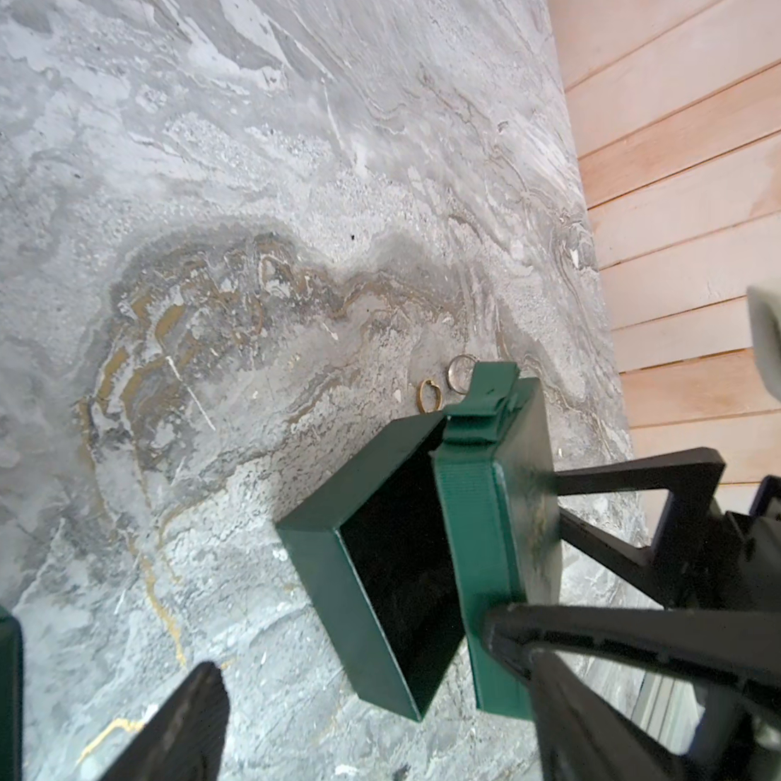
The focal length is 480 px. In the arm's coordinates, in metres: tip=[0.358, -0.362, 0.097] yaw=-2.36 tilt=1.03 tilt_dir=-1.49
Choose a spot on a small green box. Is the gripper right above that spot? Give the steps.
Small green box: at (355, 587)
Going straight down, the gripper lands at: (191, 627)
Gap right in the picture ~ 0.040 m
Gap up in the picture ~ 0.010 m
Picture right, in the arm's axes = (cos(yaw), sin(yaw)) = (cos(-2.36), sin(-2.36)) = (-0.710, -0.704)
Picture up, in the arm's axes = (-sin(yaw), cos(yaw)) = (0.704, -0.710)
Move = gap right * picture right + gap up * picture up = 0.040 * (-0.710, -0.704) + 0.010 * (0.704, -0.710) = (-0.021, -0.035) m
Target = tip + move = (0.358, -0.362) + (-0.021, -0.035) = (0.337, -0.397) m
Length of the move = sqrt((-0.021)**2 + (-0.035)**2) = 0.041 m
Lined up (within 0.02 m)? 0.041 >= 0.02, so no
